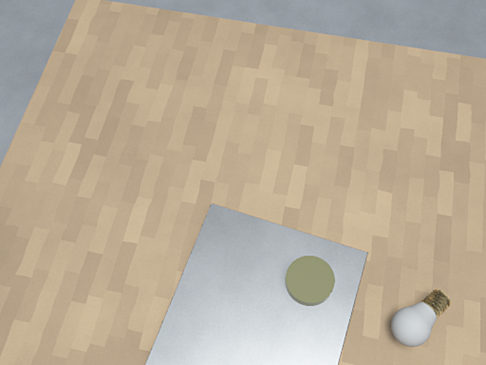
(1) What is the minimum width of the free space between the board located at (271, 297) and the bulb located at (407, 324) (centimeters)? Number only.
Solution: 2.1
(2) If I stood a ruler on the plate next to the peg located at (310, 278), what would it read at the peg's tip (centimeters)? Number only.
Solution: 0.6
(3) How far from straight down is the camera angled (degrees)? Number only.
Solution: 27
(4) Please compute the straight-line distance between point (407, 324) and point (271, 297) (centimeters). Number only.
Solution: 7.3
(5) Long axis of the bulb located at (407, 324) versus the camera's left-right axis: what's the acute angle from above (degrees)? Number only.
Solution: 40
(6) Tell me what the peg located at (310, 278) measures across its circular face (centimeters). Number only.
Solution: 2.7
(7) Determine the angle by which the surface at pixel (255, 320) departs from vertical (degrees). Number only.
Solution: 90
